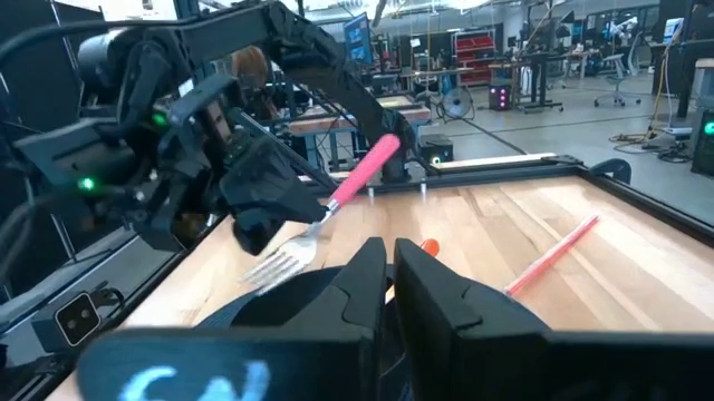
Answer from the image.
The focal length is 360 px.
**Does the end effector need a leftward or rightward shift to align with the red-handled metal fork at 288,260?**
left

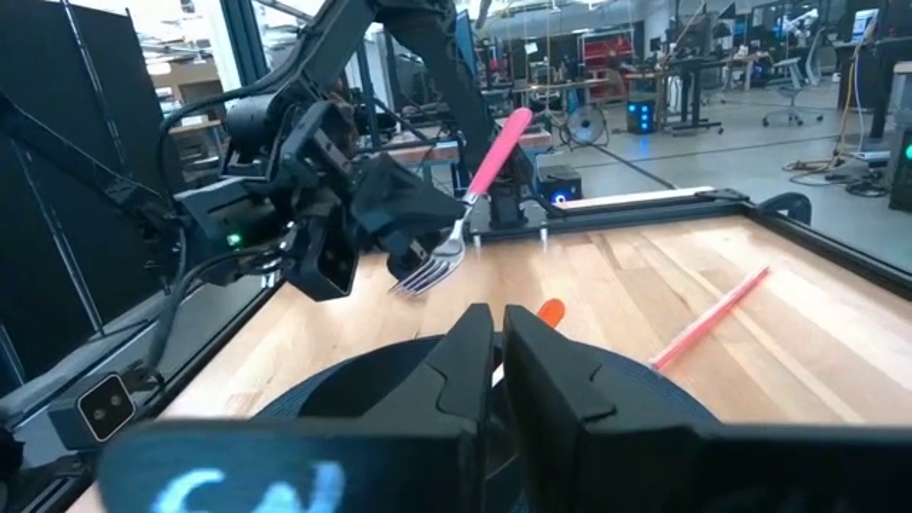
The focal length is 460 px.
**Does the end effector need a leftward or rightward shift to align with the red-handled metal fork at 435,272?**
left

